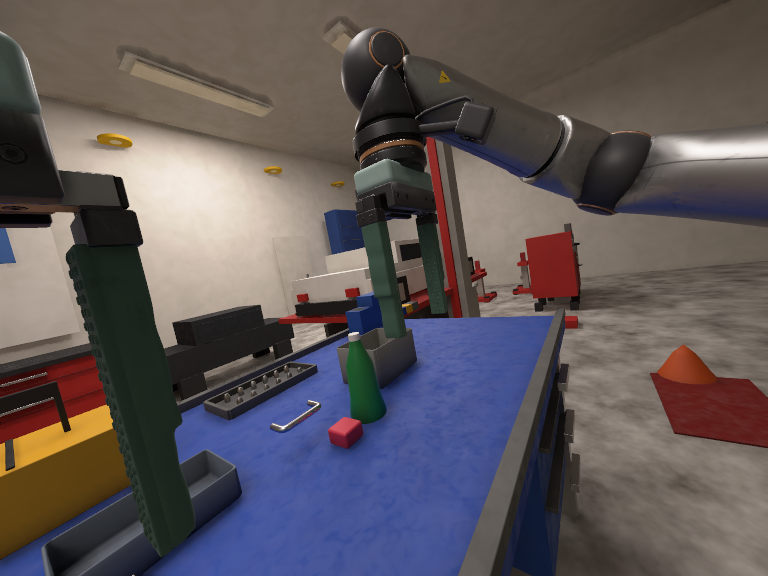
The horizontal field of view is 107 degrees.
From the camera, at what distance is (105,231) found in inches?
3.26

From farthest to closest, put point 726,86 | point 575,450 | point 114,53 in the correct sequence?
point 726,86, point 114,53, point 575,450

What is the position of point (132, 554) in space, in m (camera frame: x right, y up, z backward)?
(-0.340, -0.360, -0.383)

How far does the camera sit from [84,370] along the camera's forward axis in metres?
2.018

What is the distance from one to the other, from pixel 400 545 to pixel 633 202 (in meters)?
0.485

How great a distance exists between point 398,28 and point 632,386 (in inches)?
209.87

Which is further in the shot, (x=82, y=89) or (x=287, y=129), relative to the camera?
(x=287, y=129)

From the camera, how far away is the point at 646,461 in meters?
1.451

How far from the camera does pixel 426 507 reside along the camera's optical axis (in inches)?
16.35

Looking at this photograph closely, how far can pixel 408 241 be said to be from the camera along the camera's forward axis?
325.3 cm

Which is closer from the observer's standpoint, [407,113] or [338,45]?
[407,113]

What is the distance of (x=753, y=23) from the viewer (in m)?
4.816

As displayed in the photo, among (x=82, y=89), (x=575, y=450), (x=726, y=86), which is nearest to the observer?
(x=575, y=450)

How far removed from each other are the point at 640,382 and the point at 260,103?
21.810ft

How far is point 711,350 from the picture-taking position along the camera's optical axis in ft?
7.932

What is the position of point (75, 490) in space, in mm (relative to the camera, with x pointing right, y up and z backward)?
(-575, -377, -528)

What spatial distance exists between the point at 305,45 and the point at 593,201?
214.91 inches

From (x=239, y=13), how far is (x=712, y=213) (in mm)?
5180

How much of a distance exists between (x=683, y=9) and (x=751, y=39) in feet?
4.055

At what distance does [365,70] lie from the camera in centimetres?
23.9

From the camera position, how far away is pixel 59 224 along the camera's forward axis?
14.126 ft

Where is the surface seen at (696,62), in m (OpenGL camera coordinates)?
(5.780, 4.171, -5.245)

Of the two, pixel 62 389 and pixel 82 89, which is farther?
pixel 82 89
